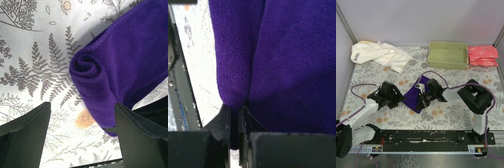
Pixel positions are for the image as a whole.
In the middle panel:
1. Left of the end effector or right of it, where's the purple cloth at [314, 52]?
right
